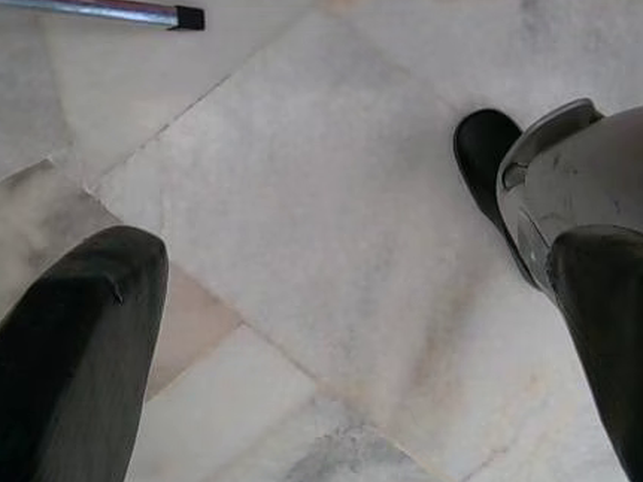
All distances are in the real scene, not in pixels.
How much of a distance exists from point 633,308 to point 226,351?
24.57 inches

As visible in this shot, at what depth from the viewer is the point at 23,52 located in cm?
63.9

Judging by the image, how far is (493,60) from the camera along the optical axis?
1.901 ft

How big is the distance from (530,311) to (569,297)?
55.1 centimetres

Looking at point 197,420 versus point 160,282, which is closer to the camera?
point 160,282

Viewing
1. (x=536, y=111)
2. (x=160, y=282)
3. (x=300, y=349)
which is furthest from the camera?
(x=300, y=349)

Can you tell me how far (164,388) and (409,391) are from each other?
275 mm

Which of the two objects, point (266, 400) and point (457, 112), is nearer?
point (457, 112)

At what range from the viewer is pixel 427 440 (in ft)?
2.165

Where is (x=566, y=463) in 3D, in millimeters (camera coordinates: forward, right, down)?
(643, 257, 233)

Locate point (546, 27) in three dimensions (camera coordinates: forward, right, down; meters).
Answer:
(0.568, 0.216, -0.205)

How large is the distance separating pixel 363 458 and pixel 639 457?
2.074ft

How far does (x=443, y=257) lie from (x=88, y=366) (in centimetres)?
57.6

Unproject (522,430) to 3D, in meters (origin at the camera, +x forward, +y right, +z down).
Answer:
(0.643, 0.212, 0.199)

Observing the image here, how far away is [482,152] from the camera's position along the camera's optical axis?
1.861 ft

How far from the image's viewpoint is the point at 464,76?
0.586 metres

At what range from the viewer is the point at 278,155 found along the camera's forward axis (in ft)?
2.045

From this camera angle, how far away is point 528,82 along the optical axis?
57.9cm

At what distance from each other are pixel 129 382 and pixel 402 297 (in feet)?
1.852

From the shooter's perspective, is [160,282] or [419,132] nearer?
[160,282]

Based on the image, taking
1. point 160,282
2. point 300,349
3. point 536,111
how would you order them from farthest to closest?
point 300,349, point 536,111, point 160,282

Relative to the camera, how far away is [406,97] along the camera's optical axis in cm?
59.6

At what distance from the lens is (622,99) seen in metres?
0.572
